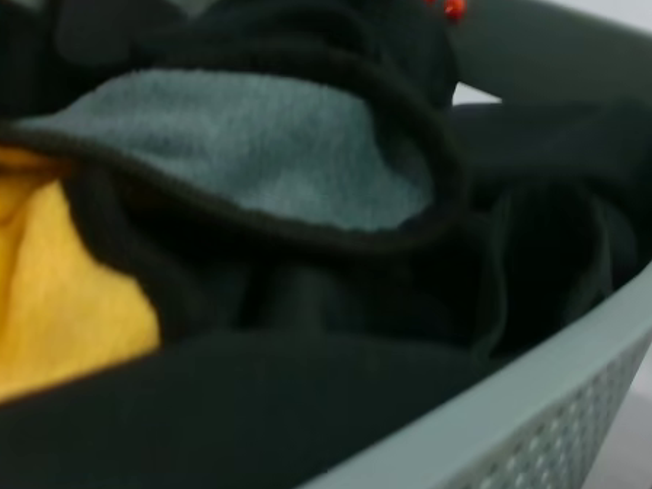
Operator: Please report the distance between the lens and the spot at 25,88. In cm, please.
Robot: 28.1 centimetres
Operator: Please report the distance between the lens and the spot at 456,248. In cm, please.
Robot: 19.0 centimetres
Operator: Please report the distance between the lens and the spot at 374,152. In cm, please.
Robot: 20.0 centimetres
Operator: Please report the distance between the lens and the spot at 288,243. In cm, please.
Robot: 17.0 centimetres
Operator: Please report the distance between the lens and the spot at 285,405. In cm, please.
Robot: 12.0 centimetres
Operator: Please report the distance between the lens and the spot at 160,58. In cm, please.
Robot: 20.9 centimetres
